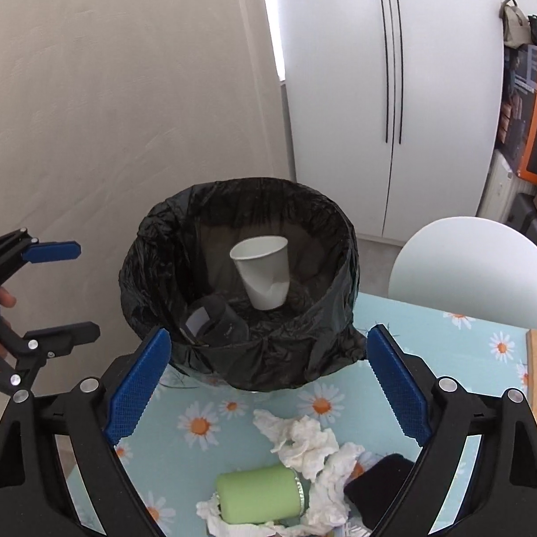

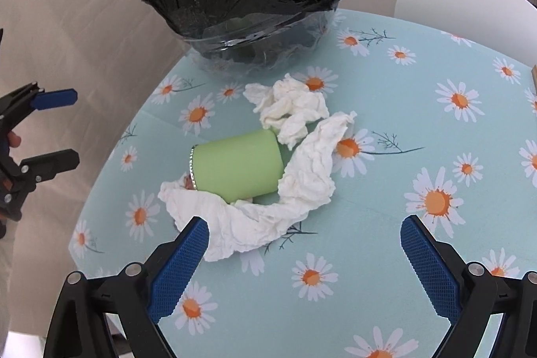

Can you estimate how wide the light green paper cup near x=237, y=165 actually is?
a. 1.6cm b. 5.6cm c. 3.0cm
b
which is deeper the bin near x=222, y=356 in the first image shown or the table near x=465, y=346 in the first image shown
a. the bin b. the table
b
